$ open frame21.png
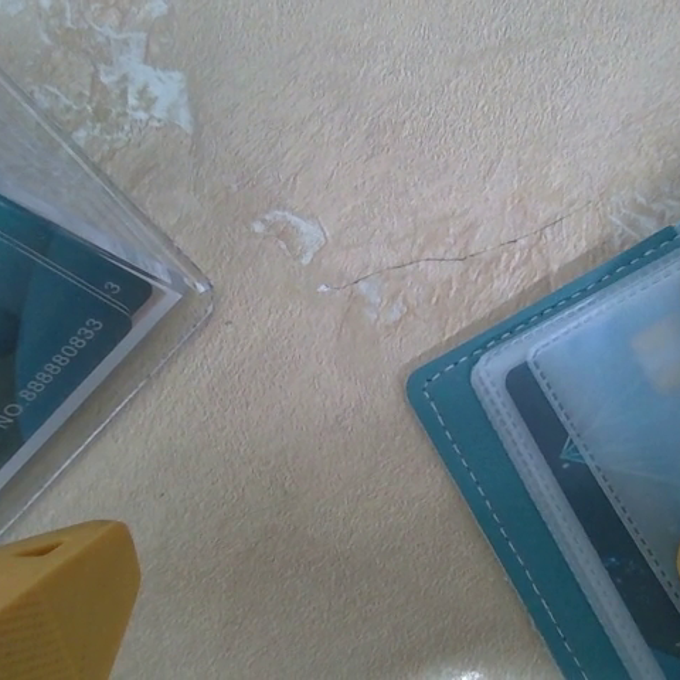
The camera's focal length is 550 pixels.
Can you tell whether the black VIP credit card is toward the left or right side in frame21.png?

right

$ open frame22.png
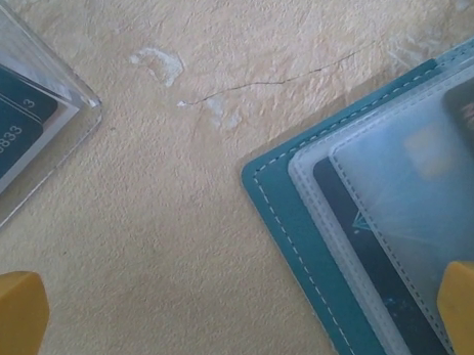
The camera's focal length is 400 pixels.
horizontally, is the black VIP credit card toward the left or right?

right

